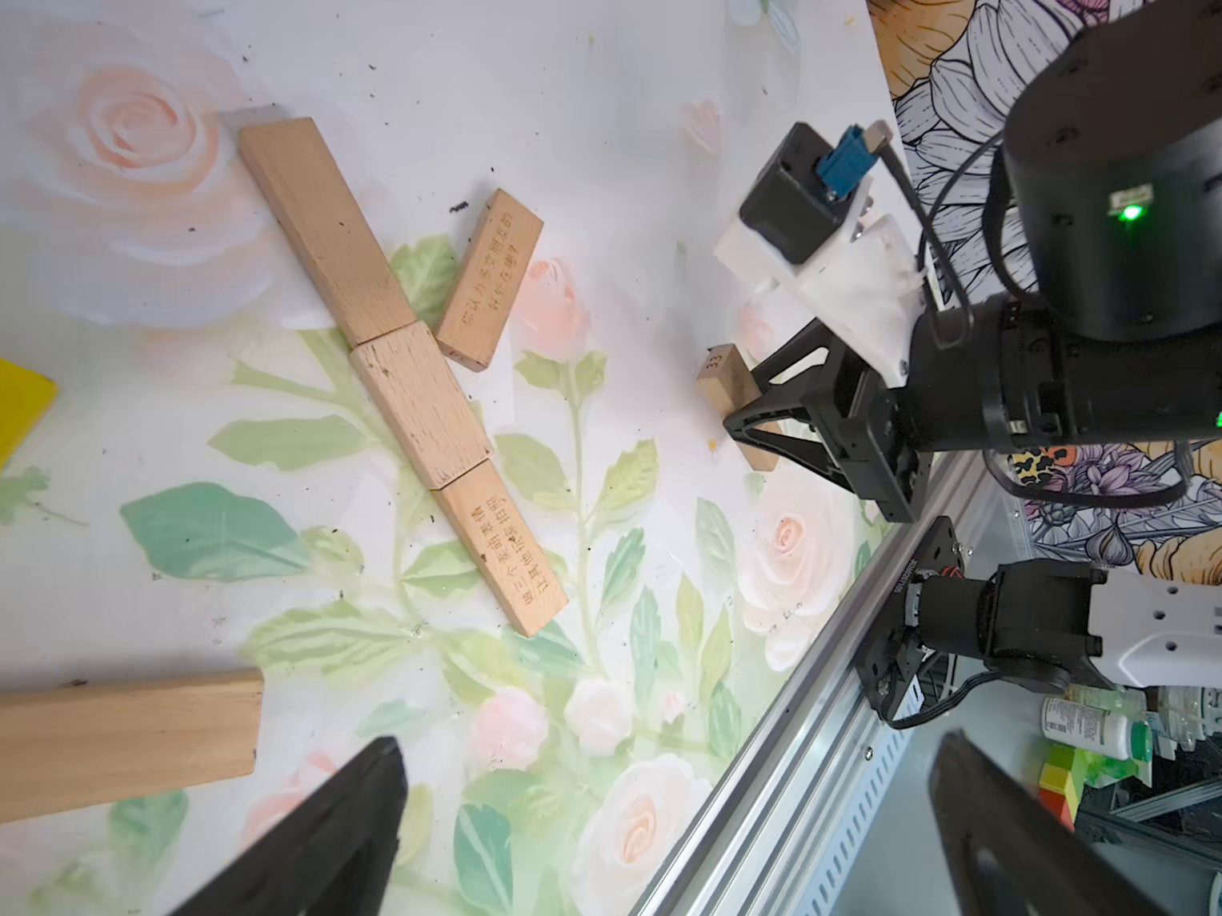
Input: Could you tell me how far apart the pale wood block seen at (288, 158) and the wooden block seen at (507, 234) really are?
Output: 0.082 m.
